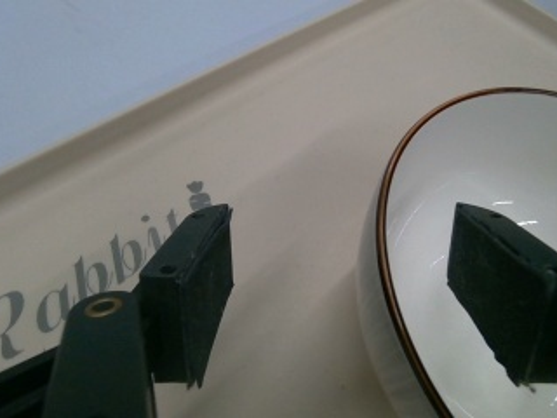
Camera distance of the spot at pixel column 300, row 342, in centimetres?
13.0 centimetres

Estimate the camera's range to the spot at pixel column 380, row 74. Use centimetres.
20.3 centimetres

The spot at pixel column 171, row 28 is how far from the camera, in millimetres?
207 millimetres

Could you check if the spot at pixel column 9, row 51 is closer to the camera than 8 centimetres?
no

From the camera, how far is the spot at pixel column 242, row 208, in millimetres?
153 millimetres

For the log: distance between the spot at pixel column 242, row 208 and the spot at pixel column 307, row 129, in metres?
0.052 metres

